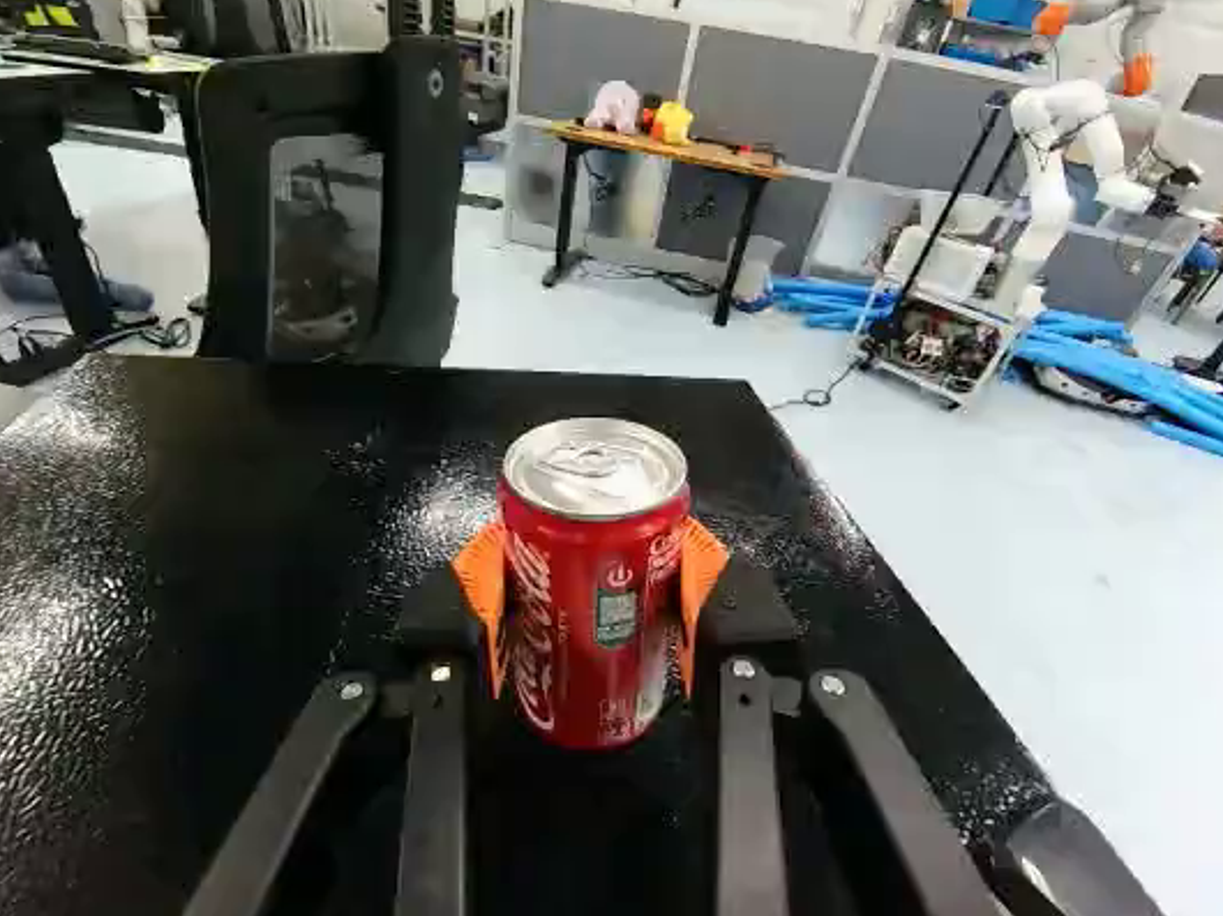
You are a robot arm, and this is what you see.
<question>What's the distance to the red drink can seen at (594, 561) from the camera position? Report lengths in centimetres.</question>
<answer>14.6 centimetres</answer>
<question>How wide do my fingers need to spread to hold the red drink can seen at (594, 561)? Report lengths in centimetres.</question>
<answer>4.6 centimetres</answer>
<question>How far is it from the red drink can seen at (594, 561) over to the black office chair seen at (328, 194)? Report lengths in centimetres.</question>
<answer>50.7 centimetres</answer>
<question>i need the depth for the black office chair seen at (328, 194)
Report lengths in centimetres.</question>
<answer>50.6 centimetres</answer>
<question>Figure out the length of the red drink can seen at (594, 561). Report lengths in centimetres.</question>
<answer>10.9 centimetres</answer>
